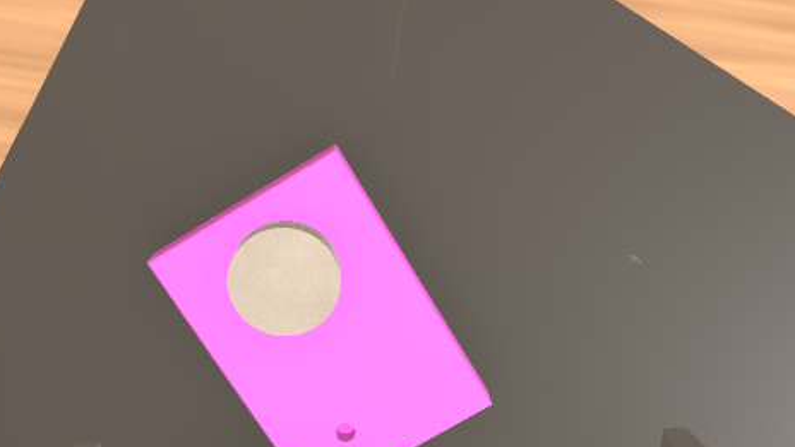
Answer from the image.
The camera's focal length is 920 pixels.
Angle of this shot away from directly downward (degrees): 14 degrees
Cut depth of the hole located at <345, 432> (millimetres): 5 mm
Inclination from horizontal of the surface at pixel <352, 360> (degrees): 0 degrees
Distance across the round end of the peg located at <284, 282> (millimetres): 28 mm
